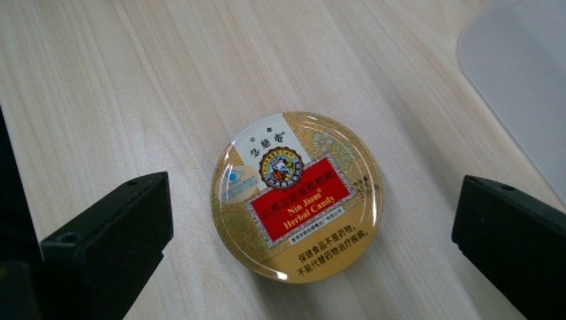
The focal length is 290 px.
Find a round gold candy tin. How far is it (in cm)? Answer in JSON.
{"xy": [295, 202], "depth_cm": 11.6}
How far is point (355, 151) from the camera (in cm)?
12.0
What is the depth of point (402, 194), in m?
0.138
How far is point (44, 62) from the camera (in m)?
0.168
